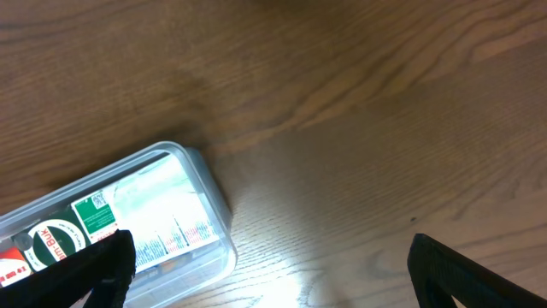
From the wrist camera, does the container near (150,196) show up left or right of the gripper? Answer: Left.
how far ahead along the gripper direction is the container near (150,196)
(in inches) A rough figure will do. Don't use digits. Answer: Six inches.
